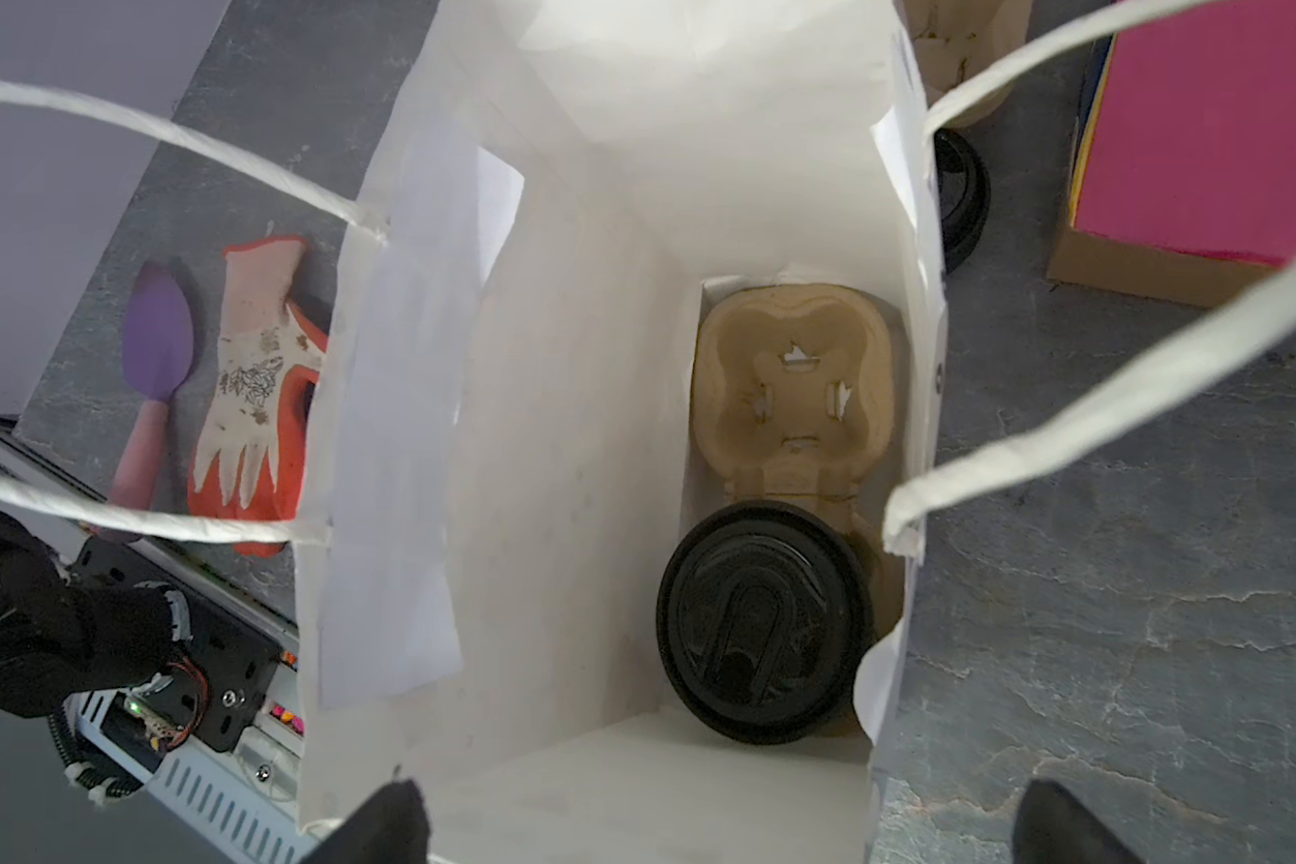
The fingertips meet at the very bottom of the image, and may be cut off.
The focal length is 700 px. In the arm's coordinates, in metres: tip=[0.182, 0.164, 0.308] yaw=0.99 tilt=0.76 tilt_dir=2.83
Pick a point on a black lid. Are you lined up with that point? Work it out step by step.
Black lid: at (764, 596)
Spot straight below the gripper: (831, 705)
Gap right in the image: about -0.025 m
Gap up in the image: about 0.038 m
Image right, in the arm's axes = (cos(yaw), sin(yaw)) = (cos(0.99), sin(0.99)) = (0.549, 0.836)
Image up, in the arm's axes = (-sin(yaw), cos(yaw)) = (-0.836, 0.549)
Move = gap right * image right + gap up * image up = -0.025 * (0.549, 0.836) + 0.038 * (-0.836, 0.549) = (-0.045, 0.000) m
New position = tip + move = (0.182, 0.164) + (-0.045, 0.000) = (0.137, 0.164) m
Length of the move = sqrt((-0.045)^2 + 0.000^2) = 0.045 m
Lined up (within 0.02 m)? 0.045 >= 0.02, so no
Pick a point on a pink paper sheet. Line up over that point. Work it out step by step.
Pink paper sheet: at (1268, 100)
Spot straight below the gripper: (831, 705)
Gap right in the image: about 0.214 m
Gap up in the image: about 0.258 m
Image right, in the arm's axes = (cos(yaw), sin(yaw)) = (cos(0.99), sin(0.99)) = (0.549, 0.836)
Image up, in the arm's axes = (-sin(yaw), cos(yaw)) = (-0.836, 0.549)
Move = gap right * image right + gap up * image up = 0.214 * (0.549, 0.836) + 0.258 * (-0.836, 0.549) = (-0.098, 0.321) m
New position = tip + move = (0.182, 0.164) + (-0.098, 0.321) = (0.084, 0.485) m
Length of the move = sqrt((-0.098)^2 + 0.321^2) = 0.336 m
Lined up already (within 0.02 m)? 0.336 >= 0.02, so no
